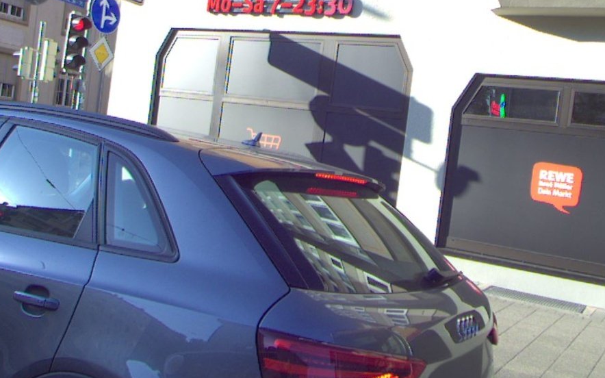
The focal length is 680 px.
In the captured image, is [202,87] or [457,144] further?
[202,87]

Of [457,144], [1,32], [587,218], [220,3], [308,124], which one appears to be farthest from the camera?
[1,32]

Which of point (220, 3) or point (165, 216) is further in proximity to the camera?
point (220, 3)

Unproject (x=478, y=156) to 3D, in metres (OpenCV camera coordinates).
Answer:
(2.43, -0.44, 9.32)

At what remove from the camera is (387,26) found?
9946 mm

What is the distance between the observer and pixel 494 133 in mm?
9220

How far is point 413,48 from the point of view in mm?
9744

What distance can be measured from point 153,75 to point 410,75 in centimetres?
493

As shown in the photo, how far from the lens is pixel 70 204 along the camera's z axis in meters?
2.96

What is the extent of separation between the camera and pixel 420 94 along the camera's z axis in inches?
380

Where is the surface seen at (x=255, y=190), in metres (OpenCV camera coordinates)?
(-0.15, 0.00, 2.13)

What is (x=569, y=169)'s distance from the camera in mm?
8757

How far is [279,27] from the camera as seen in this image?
10.9m

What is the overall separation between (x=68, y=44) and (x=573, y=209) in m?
27.6

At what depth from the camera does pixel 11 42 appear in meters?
28.8

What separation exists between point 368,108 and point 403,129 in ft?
2.15

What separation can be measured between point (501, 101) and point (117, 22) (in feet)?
24.3

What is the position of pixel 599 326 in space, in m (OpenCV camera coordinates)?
(3.26, 1.44, 7.45)

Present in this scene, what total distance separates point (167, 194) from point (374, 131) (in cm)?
817

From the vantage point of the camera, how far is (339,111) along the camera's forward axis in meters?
10.4

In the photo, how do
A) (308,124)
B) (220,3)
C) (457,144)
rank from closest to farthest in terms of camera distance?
1. (457,144)
2. (308,124)
3. (220,3)

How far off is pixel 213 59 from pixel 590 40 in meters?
6.04

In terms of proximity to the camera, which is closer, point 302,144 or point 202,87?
point 302,144
